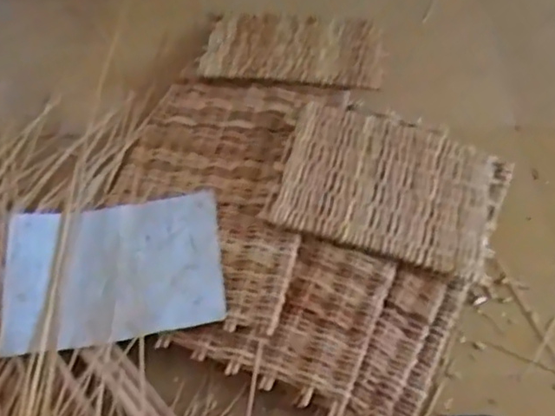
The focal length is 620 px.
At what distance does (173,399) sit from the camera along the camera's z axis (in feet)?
2.799

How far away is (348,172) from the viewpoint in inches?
37.85

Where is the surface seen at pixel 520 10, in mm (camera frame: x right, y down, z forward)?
(495, -402, 1268)

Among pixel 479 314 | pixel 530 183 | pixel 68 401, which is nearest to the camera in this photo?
pixel 68 401

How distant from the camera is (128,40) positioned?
48.56 inches

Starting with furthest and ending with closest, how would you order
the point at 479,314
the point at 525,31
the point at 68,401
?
the point at 525,31 > the point at 479,314 > the point at 68,401

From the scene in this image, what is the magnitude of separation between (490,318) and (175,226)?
1.601 ft

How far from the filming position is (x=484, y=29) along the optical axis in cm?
123.9

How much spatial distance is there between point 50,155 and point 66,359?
0.384 metres

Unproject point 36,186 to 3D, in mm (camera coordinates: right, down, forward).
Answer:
(-402, -35, 1039)

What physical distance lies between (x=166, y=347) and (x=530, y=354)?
20.12 inches

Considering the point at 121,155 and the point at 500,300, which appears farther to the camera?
the point at 121,155

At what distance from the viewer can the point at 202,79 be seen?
1.103 metres

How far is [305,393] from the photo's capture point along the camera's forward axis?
0.814m

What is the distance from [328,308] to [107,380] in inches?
12.28

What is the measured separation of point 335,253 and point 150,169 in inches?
13.17

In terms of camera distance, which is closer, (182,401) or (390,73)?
(182,401)

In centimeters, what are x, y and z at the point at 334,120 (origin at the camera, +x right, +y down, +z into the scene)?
(9.3, -14.4, 102.0)

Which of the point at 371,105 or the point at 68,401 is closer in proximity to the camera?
the point at 68,401

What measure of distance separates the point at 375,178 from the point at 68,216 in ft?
1.570

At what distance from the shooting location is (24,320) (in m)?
0.868

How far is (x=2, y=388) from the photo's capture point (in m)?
0.841

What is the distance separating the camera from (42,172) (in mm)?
1053
